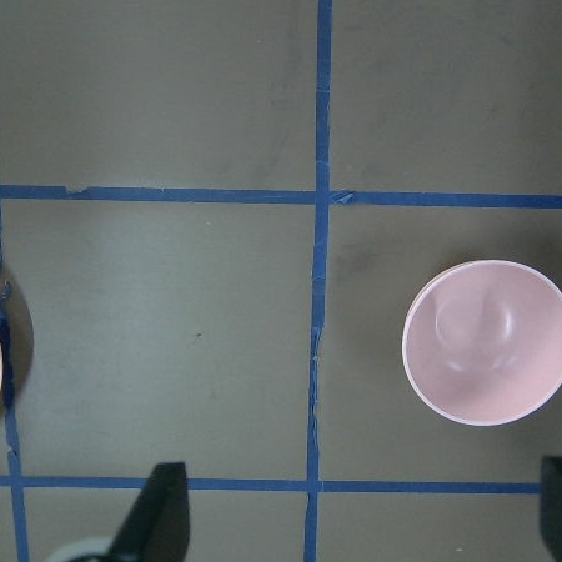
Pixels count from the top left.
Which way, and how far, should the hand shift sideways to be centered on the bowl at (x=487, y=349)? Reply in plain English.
Maybe 4.7 inches to the right.
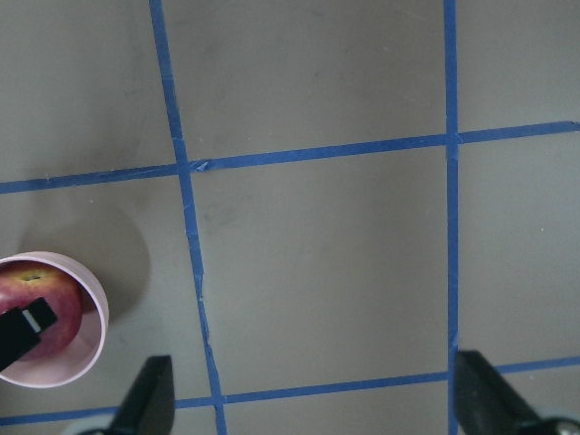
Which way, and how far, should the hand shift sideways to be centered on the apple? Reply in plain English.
Maybe 8.6 inches to the left.
